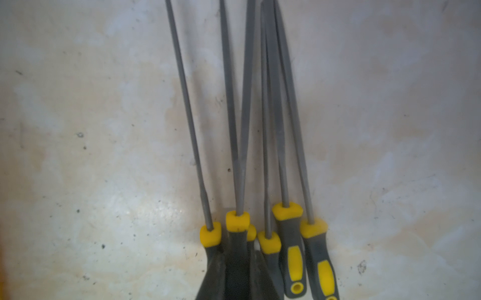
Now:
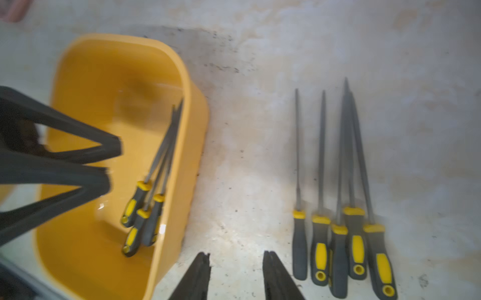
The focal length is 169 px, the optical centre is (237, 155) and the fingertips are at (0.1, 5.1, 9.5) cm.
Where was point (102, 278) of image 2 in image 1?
out of view
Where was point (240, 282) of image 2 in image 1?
out of view
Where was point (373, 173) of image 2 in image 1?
[311, 147]
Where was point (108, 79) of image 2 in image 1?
out of view
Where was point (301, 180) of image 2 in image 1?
[207, 176]
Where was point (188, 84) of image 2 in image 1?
out of view
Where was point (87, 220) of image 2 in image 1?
out of view
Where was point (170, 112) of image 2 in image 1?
out of view
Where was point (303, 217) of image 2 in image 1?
[217, 240]
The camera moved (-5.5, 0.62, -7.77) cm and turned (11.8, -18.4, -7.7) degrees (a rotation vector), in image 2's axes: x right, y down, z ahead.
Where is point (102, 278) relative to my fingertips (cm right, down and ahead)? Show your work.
Same point in image 1: out of view, so can't triangulate
Estimated depth ~ 19.1 cm
Right of the camera ~ -15.4 cm
Down from the camera ~ 13.1 cm
Offset = (right, down, depth) - fingertips = (-15.4, 13.1, 19.1) - (0.1, 5.1, 9.5) = (-15.5, 8.0, 9.6) cm
Between the fingers? no
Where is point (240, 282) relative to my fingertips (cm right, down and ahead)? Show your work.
Same point in image 1: out of view, so can't triangulate
Estimated depth ~ 19.2 cm
Right of the camera ~ 0.3 cm
Down from the camera ~ 13.6 cm
Offset = (right, down, depth) - fingertips = (0.3, 13.6, 19.2) - (0.1, 5.1, 9.5) = (0.2, 8.5, 9.7) cm
Between the fingers? no
